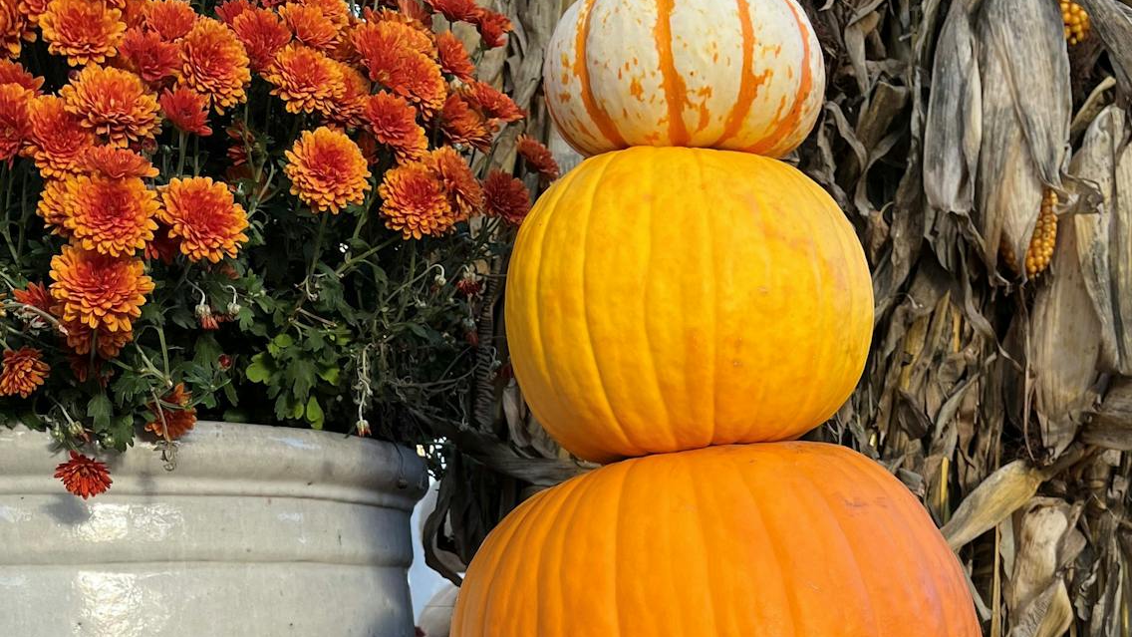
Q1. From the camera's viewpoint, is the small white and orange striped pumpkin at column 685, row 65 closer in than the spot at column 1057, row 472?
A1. Yes.

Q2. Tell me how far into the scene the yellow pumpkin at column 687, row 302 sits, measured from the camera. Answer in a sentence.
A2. Measured from the camera, the yellow pumpkin at column 687, row 302 is 90.0 cm away.

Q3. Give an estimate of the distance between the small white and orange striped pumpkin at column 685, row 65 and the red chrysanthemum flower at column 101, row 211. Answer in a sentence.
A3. The actual distance between the small white and orange striped pumpkin at column 685, row 65 and the red chrysanthemum flower at column 101, row 211 is close to 31.8 cm.

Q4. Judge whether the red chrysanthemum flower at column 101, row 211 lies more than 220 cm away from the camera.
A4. No.

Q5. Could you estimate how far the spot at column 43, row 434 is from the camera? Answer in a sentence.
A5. The camera depth at the spot at column 43, row 434 is 96.2 cm.

